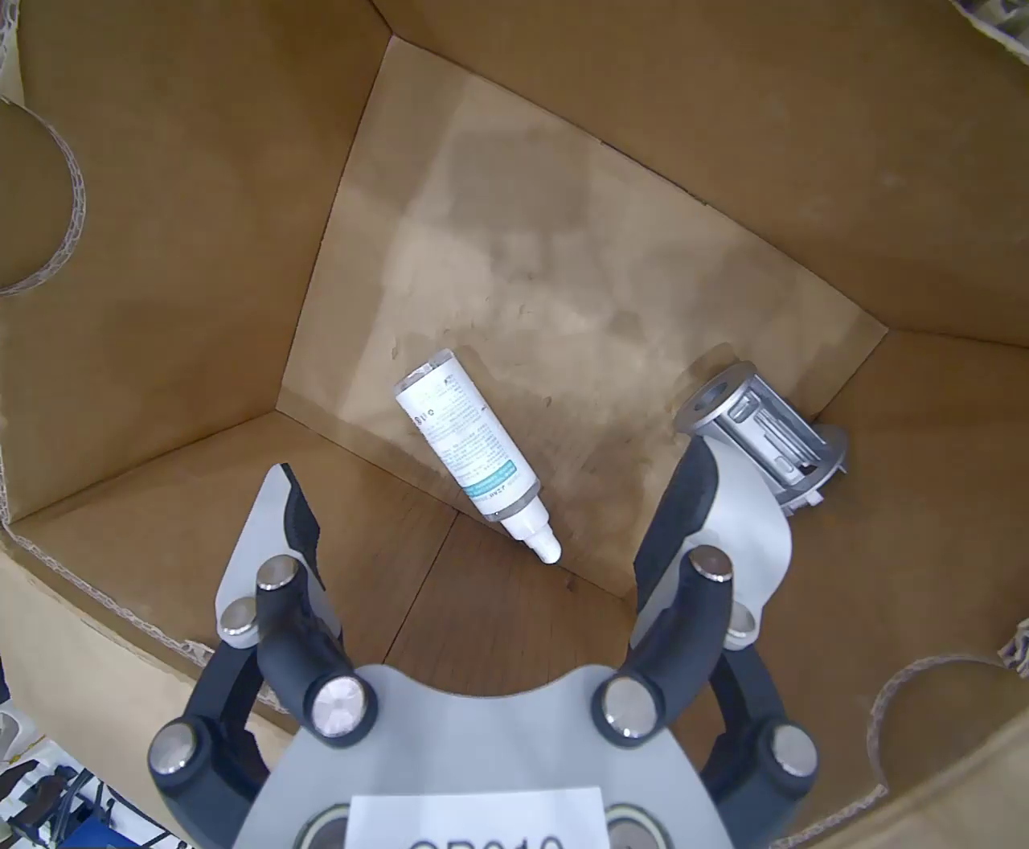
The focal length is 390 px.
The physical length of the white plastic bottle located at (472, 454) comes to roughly 5 inches.
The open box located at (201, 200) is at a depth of 6 inches.
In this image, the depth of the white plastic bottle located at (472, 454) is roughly 8 inches.
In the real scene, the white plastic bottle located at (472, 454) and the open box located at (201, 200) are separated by 6 inches, point to point.
